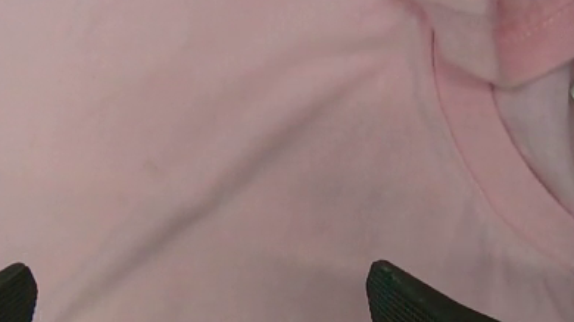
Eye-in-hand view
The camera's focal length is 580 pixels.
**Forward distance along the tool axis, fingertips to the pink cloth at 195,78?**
roughly 12.7cm

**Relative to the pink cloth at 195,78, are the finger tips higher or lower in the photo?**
lower

